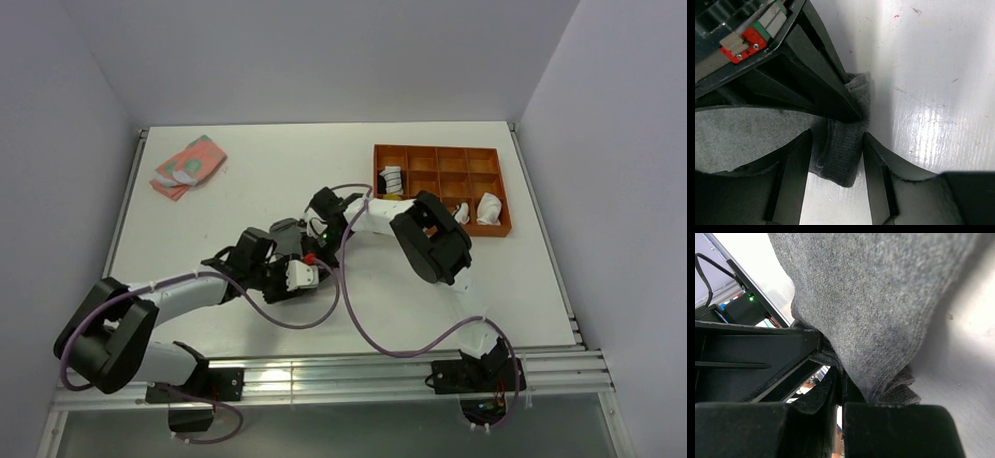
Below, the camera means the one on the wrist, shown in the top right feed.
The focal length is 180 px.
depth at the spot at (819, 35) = 11.1cm
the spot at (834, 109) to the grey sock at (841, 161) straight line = 4.4cm
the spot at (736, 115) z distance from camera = 17.8cm
